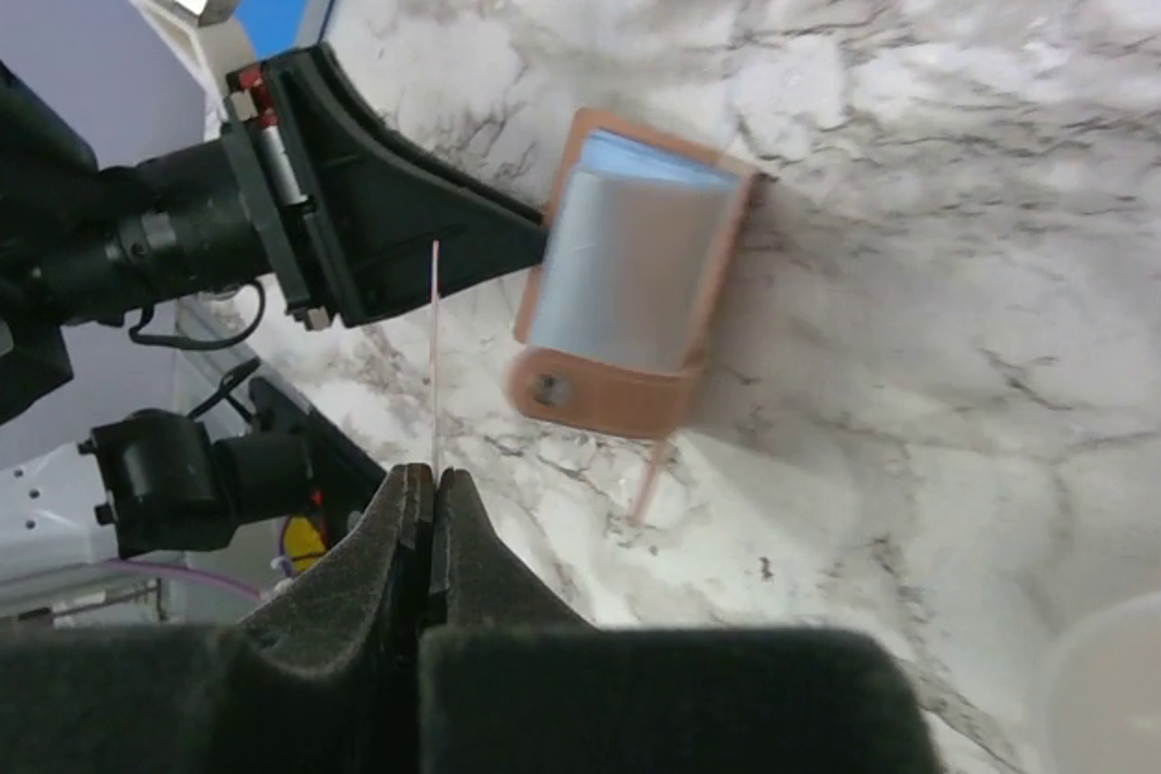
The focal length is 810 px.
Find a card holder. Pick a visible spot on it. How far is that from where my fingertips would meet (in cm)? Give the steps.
Where the fingertips would meet: pixel (439, 484), depth ≈ 14.9 cm
Card holder: pixel (650, 197), depth ≈ 27.5 cm
Ahead = object depth - fingertip depth = 27.5 - 14.9 = 12.6 cm
Right of the fingertips ≈ 6.8 cm
Down from the fingertips ≈ -8.2 cm
Straight-line distance = √(ahead² + right² + down²) = √(12.6² + 6.8² + (-8.2)²) = 16.5 cm
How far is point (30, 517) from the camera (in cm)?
45.3
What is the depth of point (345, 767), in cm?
5.5
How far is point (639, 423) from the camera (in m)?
0.29
